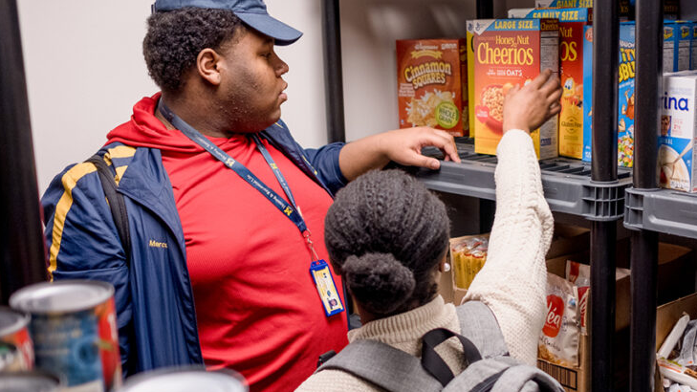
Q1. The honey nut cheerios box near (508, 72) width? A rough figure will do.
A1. 0.2m

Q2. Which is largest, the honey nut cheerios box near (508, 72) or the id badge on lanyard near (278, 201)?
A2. the id badge on lanyard

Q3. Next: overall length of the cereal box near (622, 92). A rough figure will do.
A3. 0.3m

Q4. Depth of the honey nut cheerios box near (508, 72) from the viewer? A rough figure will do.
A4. 2.4m

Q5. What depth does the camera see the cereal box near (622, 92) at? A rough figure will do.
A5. 2.3m

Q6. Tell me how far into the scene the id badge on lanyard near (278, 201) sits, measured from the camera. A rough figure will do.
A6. 2.2m

